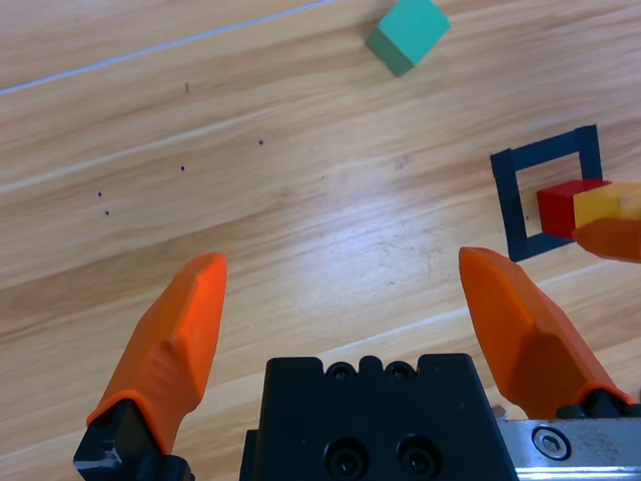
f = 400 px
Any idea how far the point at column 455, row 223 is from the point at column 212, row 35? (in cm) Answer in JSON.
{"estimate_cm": 25.5}
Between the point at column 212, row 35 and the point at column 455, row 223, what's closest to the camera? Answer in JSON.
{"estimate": "point at column 212, row 35"}
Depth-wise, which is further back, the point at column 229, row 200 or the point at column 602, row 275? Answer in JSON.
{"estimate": "point at column 602, row 275"}
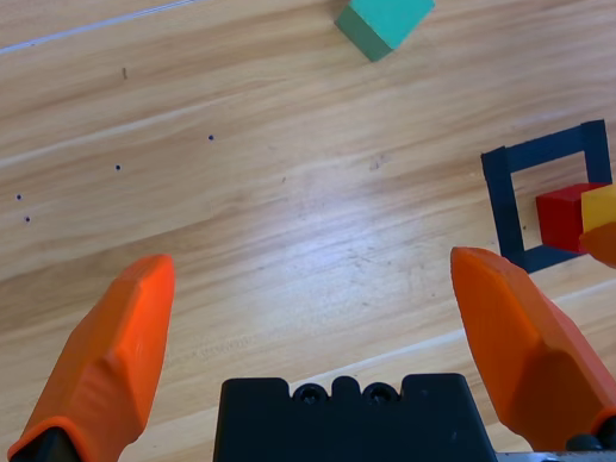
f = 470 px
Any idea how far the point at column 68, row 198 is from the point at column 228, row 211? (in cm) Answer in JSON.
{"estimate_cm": 10.9}
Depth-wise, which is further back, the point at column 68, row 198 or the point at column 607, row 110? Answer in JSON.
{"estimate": "point at column 607, row 110"}
